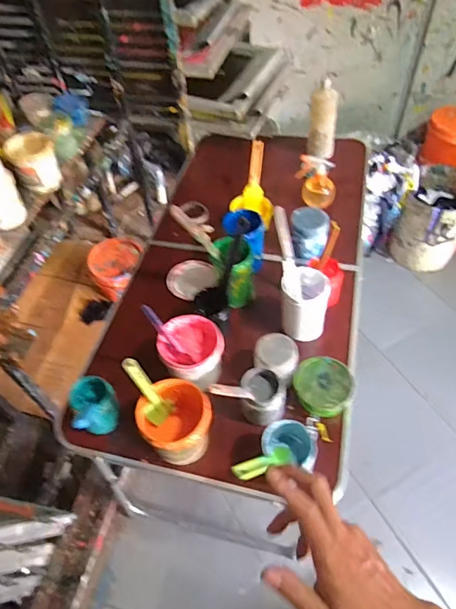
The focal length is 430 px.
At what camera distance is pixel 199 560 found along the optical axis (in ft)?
4.494

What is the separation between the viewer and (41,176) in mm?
1244

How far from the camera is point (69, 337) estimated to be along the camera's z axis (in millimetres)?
1760

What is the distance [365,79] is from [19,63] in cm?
143.3

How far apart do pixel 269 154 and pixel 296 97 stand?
960mm

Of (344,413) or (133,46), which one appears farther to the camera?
(133,46)

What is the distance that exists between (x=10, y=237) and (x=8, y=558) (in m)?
0.817

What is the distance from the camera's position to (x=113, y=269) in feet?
5.637

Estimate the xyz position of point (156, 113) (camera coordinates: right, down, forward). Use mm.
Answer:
(-247, -658, 1473)

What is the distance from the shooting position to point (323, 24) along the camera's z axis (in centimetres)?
184.7

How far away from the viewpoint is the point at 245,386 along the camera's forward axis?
2.819ft

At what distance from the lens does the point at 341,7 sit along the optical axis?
5.796 feet

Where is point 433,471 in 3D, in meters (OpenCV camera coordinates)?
(0.796, 0.647, 1.715)

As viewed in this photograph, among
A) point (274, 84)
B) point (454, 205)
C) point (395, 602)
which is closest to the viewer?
point (395, 602)

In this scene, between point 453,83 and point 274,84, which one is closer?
point 274,84

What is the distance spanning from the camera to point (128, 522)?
1393 millimetres

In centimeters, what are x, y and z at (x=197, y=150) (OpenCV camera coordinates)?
(-10.7, -54.4, 151.0)

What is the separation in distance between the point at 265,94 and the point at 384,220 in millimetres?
760

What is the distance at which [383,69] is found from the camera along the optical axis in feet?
6.173

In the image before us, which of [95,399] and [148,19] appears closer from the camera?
[95,399]

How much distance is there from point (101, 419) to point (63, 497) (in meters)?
0.731

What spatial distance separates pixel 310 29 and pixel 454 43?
23.20 inches

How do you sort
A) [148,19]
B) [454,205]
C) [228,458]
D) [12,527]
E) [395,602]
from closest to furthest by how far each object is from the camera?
[395,602], [228,458], [12,527], [148,19], [454,205]
